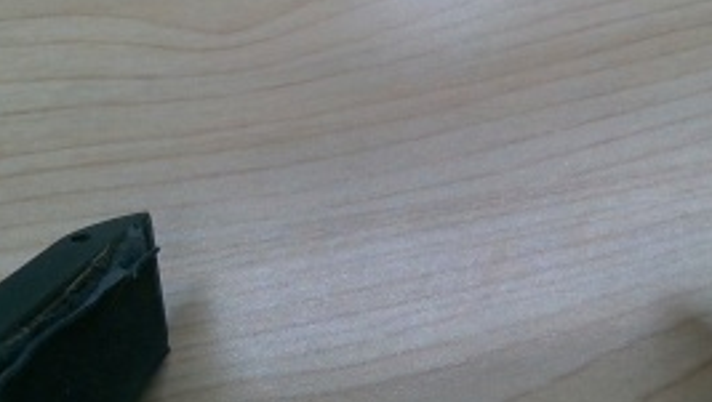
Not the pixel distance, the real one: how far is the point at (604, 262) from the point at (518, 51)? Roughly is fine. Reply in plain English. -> That's roughly 51mm.
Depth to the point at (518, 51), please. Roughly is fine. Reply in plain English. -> 128mm from the camera.
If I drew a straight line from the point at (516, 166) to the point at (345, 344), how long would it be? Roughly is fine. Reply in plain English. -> My estimate is 49mm.
